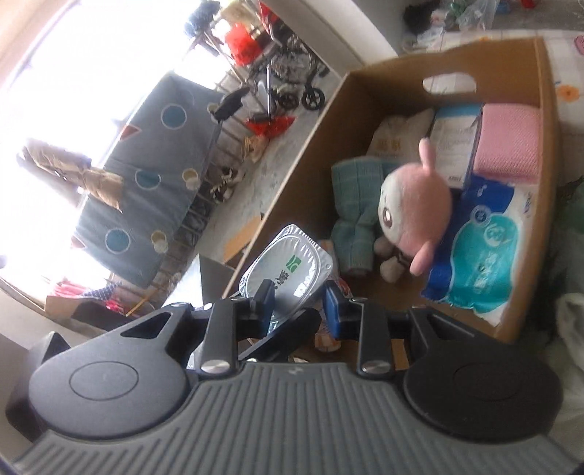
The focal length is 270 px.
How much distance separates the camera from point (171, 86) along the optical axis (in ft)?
6.258

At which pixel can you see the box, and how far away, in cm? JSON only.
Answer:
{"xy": [321, 120], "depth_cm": 38.0}

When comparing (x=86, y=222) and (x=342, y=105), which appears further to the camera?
(x=86, y=222)

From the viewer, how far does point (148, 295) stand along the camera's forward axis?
2237 mm

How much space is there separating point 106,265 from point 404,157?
8.062 ft

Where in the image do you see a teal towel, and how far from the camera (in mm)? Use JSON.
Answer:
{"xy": [356, 204], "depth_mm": 352}

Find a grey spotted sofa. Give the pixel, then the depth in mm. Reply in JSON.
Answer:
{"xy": [153, 168], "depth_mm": 2017}

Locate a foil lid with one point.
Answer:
(288, 270)

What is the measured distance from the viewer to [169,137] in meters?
2.027

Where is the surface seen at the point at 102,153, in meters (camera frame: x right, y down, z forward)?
(-1.645, -0.592, 1.834)

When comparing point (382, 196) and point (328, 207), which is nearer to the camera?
point (382, 196)

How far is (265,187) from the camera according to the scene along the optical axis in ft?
5.864

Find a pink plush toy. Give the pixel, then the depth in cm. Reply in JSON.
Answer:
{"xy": [416, 212], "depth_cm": 25.5}

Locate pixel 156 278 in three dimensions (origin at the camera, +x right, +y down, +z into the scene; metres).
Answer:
(-1.285, 0.500, 2.236)

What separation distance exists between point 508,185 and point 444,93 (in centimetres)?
17.3

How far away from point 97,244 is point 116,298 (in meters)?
0.595

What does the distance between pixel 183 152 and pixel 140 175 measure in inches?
16.18

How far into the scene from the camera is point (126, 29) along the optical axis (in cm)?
160.0

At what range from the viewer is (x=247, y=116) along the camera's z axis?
2.157 meters

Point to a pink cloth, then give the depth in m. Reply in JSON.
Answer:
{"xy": [507, 146], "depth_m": 0.225}

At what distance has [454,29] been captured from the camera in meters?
1.052

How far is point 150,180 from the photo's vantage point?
2.028 meters

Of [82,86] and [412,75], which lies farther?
[82,86]
